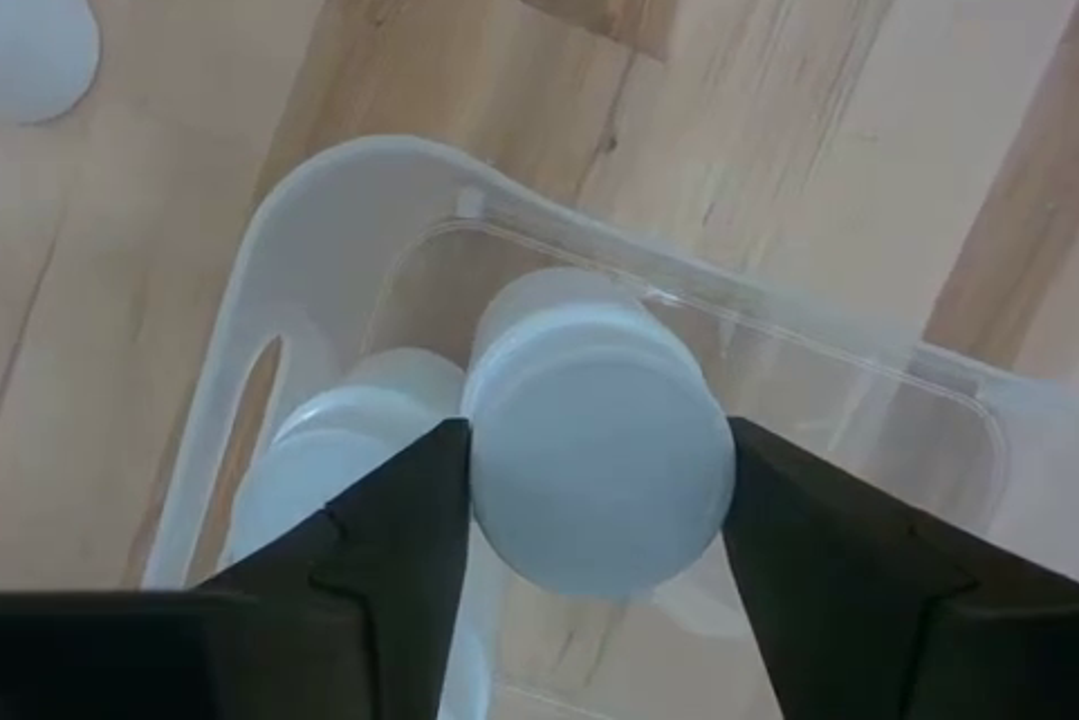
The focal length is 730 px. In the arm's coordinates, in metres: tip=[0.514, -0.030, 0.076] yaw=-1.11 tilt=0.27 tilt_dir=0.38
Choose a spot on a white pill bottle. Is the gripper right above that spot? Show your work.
White pill bottle: at (595, 454)
Going straight down, the gripper lands at: (592, 448)
Gap right in the image ≈ -0.001 m
Gap up in the image ≈ 0.003 m
Image right, in the arm's axes = (cos(yaw), sin(yaw)) = (cos(-1.11), sin(-1.11)) = (0.445, -0.896)
Image up, in the arm's axes = (-sin(yaw), cos(yaw)) = (0.896, 0.445)
Move = gap right * image right + gap up * image up = -0.001 * (0.445, -0.896) + 0.003 * (0.896, 0.445) = (0.002, 0.002) m
Goal = tip + move = (0.514, -0.030) + (0.002, 0.002) = (0.516, -0.028) m
Length of the move = sqrt(0.002^2 + 0.002^2) = 0.003 m
Lined up (within 0.02 m)? 0.003 < 0.02, so yes
